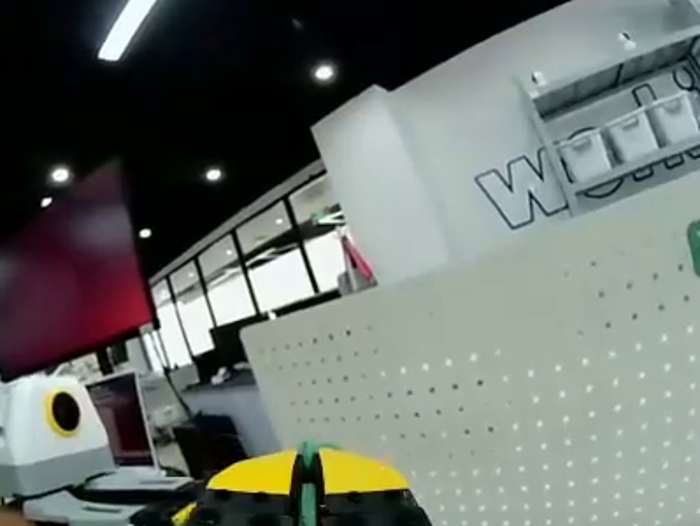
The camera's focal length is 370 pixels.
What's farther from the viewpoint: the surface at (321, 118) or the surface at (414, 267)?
The surface at (321, 118).
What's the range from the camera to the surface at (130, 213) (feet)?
1.9 ft.
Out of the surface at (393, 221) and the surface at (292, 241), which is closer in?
The surface at (393, 221).
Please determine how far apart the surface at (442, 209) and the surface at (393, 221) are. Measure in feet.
1.3 ft.
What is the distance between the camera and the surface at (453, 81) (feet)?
8.5 ft.
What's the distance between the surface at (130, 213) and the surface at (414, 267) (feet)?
7.5 ft.
